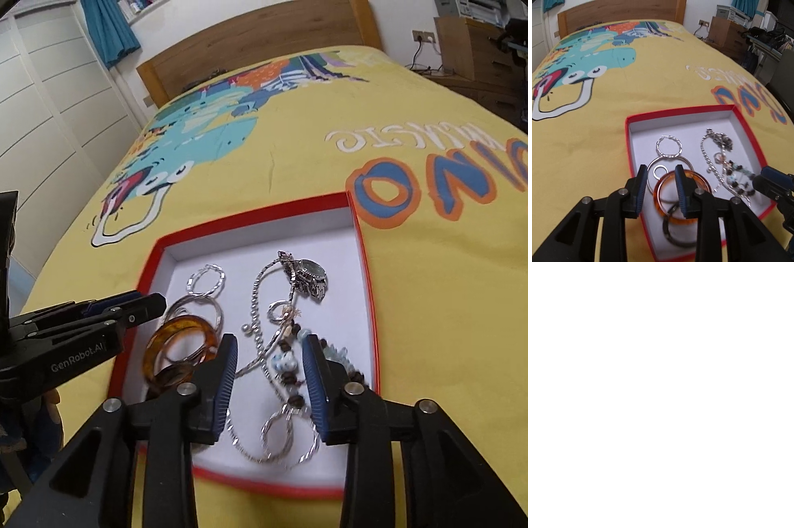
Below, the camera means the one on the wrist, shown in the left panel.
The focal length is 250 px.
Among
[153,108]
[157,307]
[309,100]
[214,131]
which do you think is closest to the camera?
[157,307]

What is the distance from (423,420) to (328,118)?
1.639 feet

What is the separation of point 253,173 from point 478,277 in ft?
0.996

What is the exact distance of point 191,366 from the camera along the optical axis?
7.16 inches

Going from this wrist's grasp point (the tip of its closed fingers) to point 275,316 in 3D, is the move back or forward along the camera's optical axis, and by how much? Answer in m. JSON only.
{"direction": "forward", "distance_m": 0.059}

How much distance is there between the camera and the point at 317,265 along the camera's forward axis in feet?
0.645

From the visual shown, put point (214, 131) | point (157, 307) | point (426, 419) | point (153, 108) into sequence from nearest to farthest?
point (426, 419) < point (157, 307) < point (214, 131) < point (153, 108)

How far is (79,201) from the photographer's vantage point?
1.108 meters

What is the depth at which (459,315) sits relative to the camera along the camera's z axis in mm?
132

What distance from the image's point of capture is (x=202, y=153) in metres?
0.490

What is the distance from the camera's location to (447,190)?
0.647 feet

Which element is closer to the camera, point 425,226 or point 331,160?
point 425,226

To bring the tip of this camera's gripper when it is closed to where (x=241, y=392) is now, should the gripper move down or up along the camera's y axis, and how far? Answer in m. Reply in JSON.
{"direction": "down", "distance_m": 0.047}

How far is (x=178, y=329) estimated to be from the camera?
209 millimetres

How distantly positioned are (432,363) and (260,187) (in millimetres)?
267

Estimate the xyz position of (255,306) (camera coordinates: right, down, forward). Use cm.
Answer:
(-0.6, 3.4, 19.8)

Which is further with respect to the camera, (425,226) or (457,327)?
(425,226)

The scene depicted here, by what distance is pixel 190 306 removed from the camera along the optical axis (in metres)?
0.227

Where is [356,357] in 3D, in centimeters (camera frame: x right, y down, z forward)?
(5.9, 5.9, 14.3)

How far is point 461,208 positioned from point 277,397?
0.757ft

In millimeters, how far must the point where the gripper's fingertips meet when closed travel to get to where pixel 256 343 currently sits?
54

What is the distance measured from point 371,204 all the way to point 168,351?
0.233m

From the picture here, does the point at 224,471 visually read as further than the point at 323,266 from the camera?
No

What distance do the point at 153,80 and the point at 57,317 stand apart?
1.876 m

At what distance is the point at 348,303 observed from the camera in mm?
168

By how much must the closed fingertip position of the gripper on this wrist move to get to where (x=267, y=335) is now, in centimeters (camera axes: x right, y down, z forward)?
(-0.2, 0.9, 5.3)

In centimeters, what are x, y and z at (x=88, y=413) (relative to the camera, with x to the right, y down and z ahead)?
(-20.2, 16.7, 19.3)
